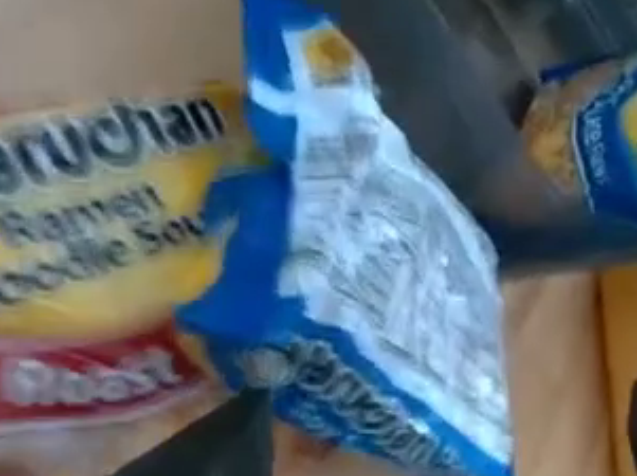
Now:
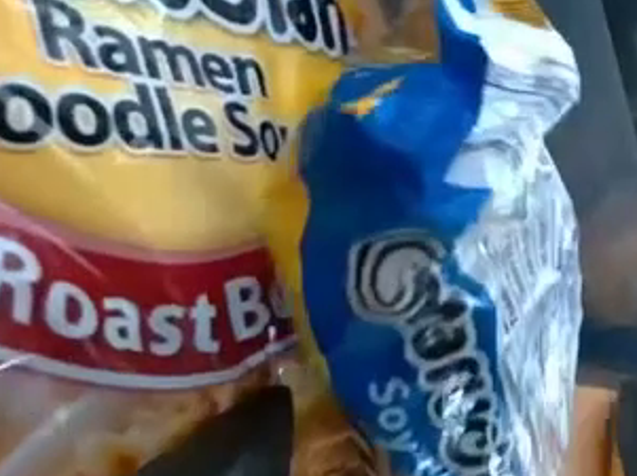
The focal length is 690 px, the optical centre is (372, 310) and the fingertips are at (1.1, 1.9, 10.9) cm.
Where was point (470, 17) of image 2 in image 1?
[285, 96]
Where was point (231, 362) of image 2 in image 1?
[192, 384]
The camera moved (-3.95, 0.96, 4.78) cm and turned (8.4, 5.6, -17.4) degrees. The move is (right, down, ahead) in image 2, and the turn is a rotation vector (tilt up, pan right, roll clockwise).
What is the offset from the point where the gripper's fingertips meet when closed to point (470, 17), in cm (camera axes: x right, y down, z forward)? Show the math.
Same point in image 1: (285, 96)
Lens distortion: small
Without the rotation = (285, 96) rotated by (-8.4, -5.6, 17.4) degrees = (273, 174)
Parallax in x = 273 - 470 = -197 px
Pixels from centre = 273 - 372 = -99 px
Depth = (focal length × move right - pixels from centre × move ahead) / parallax = (690 × (-3.95) - (-99) × 4.78) / (-197) = (-2725.5 - (-473.22)) / (-197) = -2252.28 / (-197) = 11.4 cm
Right of the camera = (x - centre x) × depth / focal length = (470 - 372) × 11.4 / 690 = 1.6 cm
Down from the camera = (y - centre y) × depth / focal length = (17 - 310) × 11.4 / 690 = -4.8 cm
Offset = (right, down, depth) - fingertips = (1.6, -4.8, 11.4) - (1.1, 1.9, 10.9) = (0.5, -6.7, 0.5) cm
Would closing now pinch that exact spot? no
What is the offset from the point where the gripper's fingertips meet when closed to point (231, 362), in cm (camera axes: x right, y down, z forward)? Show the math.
Same point in image 1: (192, 384)
Lens distortion: small
Without the rotation = (192, 384) rotated by (-8.4, -5.6, 17.4) degrees = (83, 420)
Parallax in x = 83 - 231 = -148 px
Pixels from centre = 83 - 372 = -289 px
Depth = (focal length × move right - pixels from centre × move ahead) / parallax = (690 × (-3.95) - (-289) × 4.78) / (-148) = (-2725.5 - (-1381.42)) / (-148) = -1344.08 / (-148) = 9.1 cm
Right of the camera = (x - centre x) × depth / focal length = (231 - 372) × 9.1 / 690 = -1.9 cm
Down from the camera = (y - centre y) × depth / focal length = (362 - 310) × 9.1 / 690 = 0.7 cm
Offset = (right, down, depth) - fingertips = (-1.9, 0.7, 9.1) - (1.1, 1.9, 10.9) = (-3.0, -1.2, -1.8) cm
Would closing now pinch that exact spot? maybe
